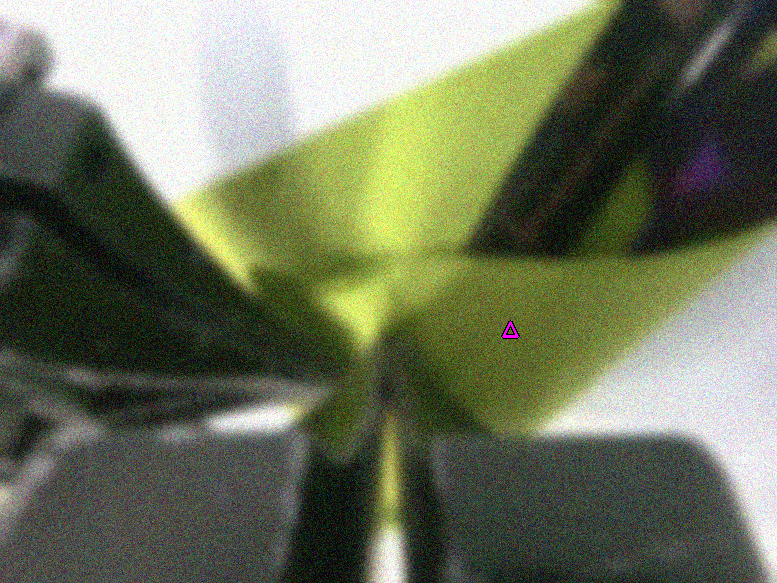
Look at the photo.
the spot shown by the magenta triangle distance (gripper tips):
42 millimeters
